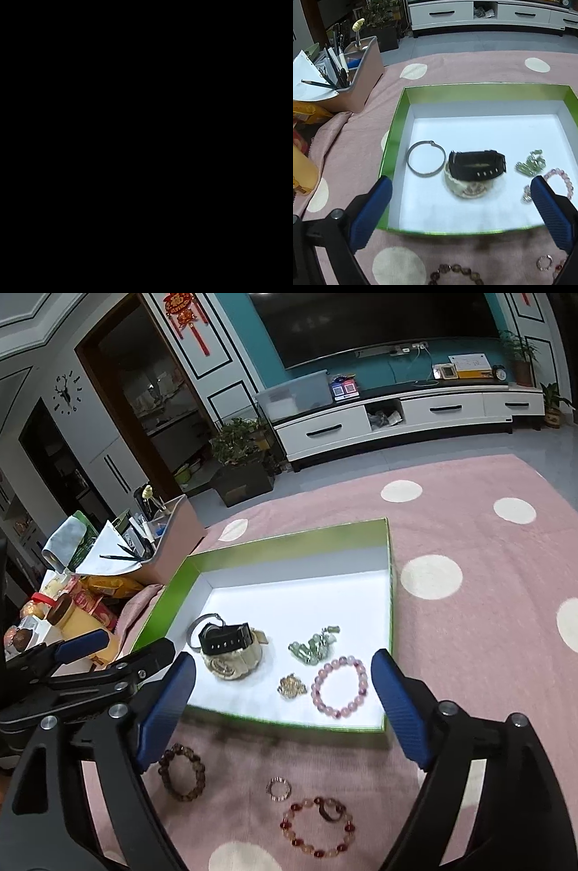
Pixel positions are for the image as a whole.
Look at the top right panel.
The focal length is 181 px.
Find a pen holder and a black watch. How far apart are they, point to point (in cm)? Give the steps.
Pen holder: pixel (357, 78), depth ≈ 31.6 cm
Black watch: pixel (476, 166), depth ≈ 19.5 cm
Difference in the image plane ≈ 26.8 cm
Depth difference = 31.6 − 19.5 = 12.1 cm
Total distance = √(difference in the image plane² + depth difference²) = √(26.8² + 12.1²) = 29.4 cm
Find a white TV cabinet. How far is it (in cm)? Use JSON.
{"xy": [490, 13], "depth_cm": 155.3}
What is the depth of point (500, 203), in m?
0.219
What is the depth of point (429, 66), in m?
0.428
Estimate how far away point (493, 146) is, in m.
0.277
